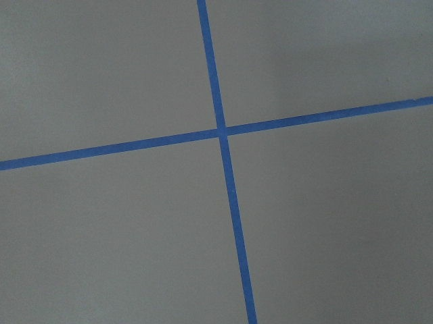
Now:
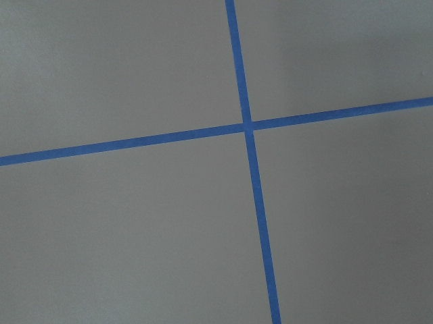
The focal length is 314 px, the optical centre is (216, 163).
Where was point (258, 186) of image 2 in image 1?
[233, 190]
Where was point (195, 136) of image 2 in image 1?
[171, 141]
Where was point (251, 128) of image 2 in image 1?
[225, 133]
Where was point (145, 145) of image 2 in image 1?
[120, 151]
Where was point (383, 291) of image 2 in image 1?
[356, 289]
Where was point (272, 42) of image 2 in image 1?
[244, 51]
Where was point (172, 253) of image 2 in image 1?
[149, 258]
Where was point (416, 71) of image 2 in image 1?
[382, 78]
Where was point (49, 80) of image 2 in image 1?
[23, 88]
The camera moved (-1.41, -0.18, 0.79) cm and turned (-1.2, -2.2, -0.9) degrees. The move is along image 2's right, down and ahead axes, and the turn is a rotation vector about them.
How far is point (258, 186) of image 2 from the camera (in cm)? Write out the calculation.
Match in image 1: (233, 190)
Lens distortion: small
Without the rotation = (233, 190) rotated by (1.2, 2.2, 0.9) degrees = (245, 184)
Shift in x = 245 - 258 = -13 px
Pixels from centre = 245 - 216 = 29 px
Depth = (focal length · move right - pixels from centre · move ahead) / shift = (314 · (-1.41) - 29 · 0.79) / (-13) = (-442.74 - 22.91) / (-13) = -465.65 / (-13) = 35.8 cm
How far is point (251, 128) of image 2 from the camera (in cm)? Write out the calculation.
Match in image 1: (225, 133)
Lens distortion: small
Without the rotation = (225, 133) rotated by (1.2, 2.2, 0.9) degrees = (238, 127)
Shift in x = 238 - 251 = -13 px
Pixels from centre = 238 - 216 = 22 px
Depth = (focal length · move right - pixels from centre · move ahead) / shift = (314 · (-1.41) - 22 · 0.79) / (-13) = (-442.74 - 17.38) / (-13) = -460.12 / (-13) = 35.4 cm
